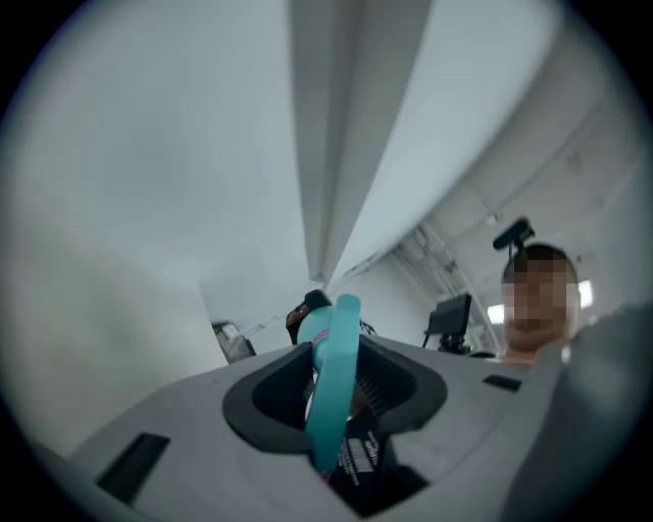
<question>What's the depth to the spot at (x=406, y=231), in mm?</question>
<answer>Roughly 1817 millimetres from the viewpoint.</answer>
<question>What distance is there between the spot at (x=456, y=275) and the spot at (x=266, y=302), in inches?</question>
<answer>roughly 101.8 inches</answer>
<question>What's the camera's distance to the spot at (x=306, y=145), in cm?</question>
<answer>Maybe 34.8 centimetres.</answer>
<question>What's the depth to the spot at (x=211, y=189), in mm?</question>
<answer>Approximately 295 millimetres.</answer>
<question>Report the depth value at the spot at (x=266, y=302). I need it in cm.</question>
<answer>I'd estimate 148.5 centimetres.</answer>
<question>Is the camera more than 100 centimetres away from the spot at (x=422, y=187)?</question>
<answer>no</answer>
